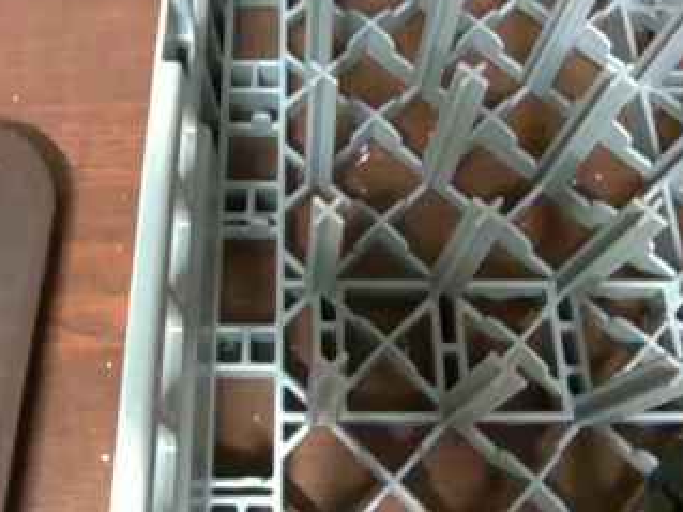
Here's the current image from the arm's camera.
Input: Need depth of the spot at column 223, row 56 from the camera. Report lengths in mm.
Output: About 333 millimetres.
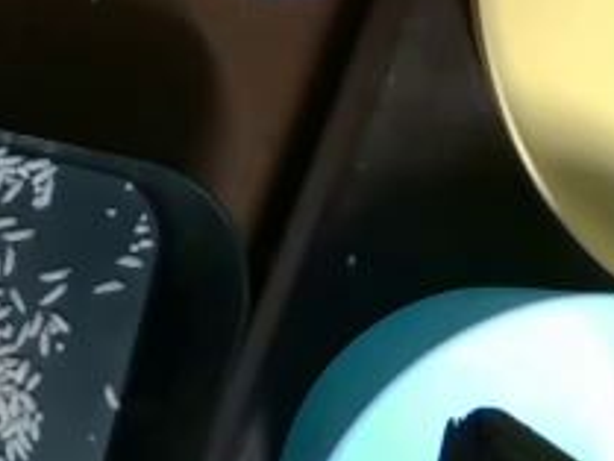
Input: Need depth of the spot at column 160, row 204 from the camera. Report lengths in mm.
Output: About 215 millimetres.
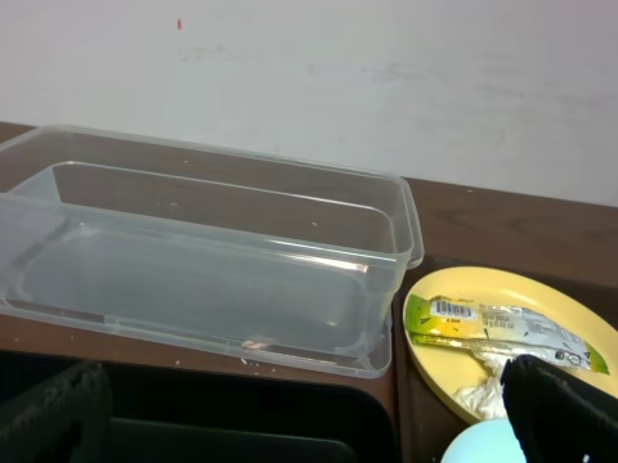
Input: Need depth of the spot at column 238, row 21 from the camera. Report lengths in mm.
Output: About 518 millimetres.
